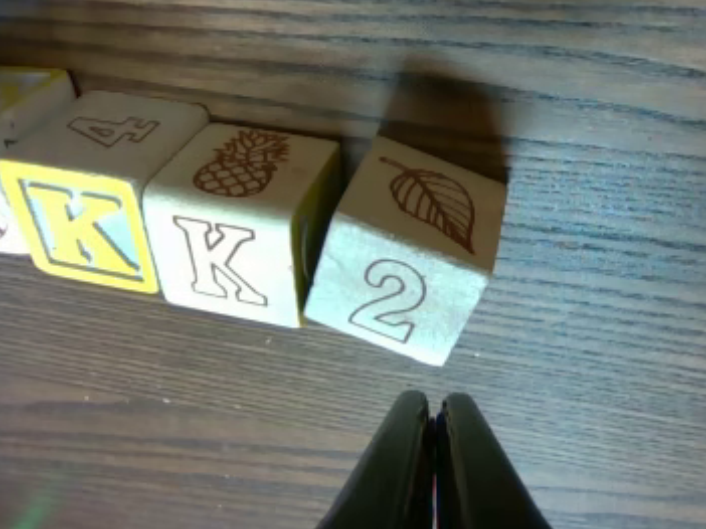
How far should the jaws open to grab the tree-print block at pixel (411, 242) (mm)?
29 millimeters
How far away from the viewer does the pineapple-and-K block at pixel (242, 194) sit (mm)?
122 millimeters
